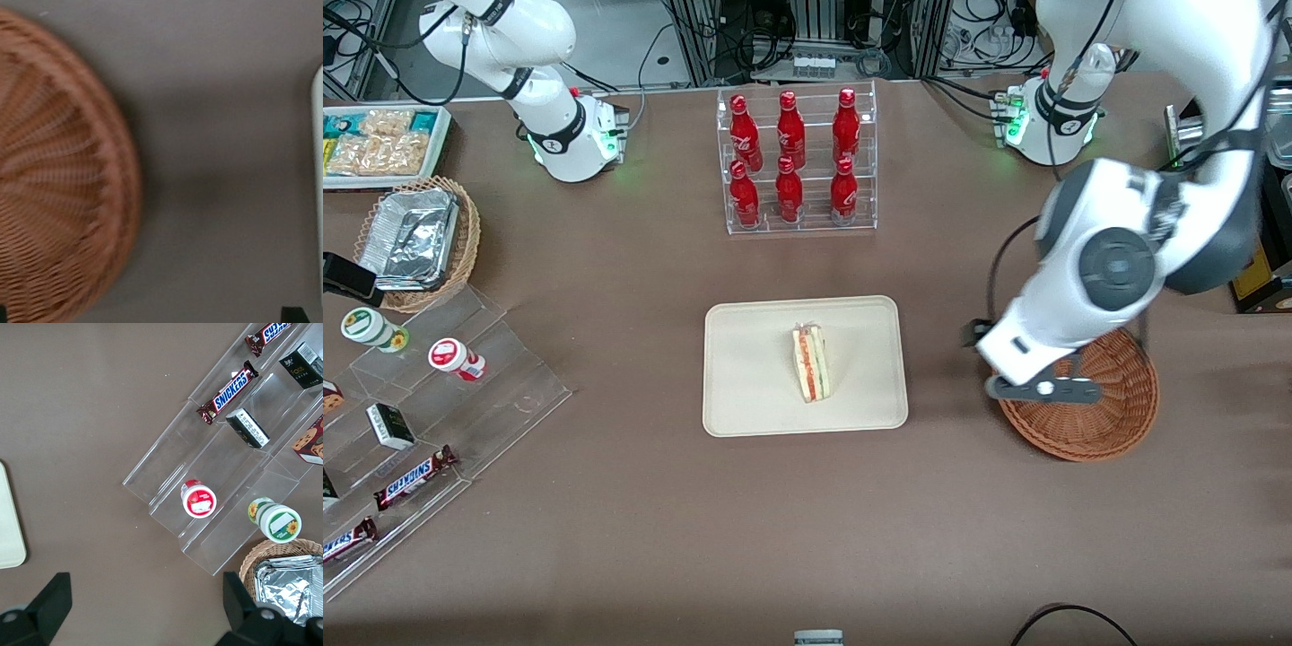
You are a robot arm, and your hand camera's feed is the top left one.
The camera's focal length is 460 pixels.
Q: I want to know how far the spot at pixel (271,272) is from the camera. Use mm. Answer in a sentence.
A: Along the camera's viewing axis, the spot at pixel (271,272) is 444 millimeters out.
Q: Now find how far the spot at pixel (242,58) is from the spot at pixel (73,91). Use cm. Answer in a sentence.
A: The actual distance between the spot at pixel (73,91) and the spot at pixel (242,58) is close to 14.4 centimeters.
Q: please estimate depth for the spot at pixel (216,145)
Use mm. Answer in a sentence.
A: The distance between the lens and the spot at pixel (216,145) is 410 millimeters.
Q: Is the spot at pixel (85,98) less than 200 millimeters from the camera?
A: no
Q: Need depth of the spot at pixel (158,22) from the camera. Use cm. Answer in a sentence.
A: The spot at pixel (158,22) is at a depth of 38.2 centimeters.
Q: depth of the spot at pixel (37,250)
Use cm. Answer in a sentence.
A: The camera is separated from the spot at pixel (37,250) by 43.7 centimeters.
